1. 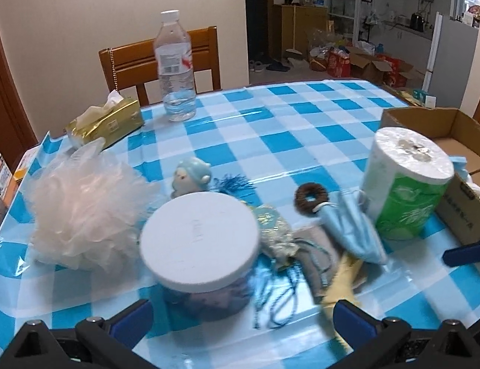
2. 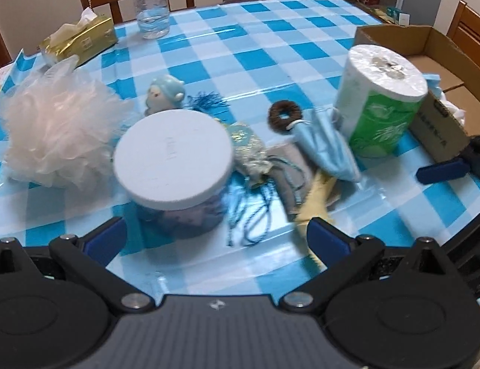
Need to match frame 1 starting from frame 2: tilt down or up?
up
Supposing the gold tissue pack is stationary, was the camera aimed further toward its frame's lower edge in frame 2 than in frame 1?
yes
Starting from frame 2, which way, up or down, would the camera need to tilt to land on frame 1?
up
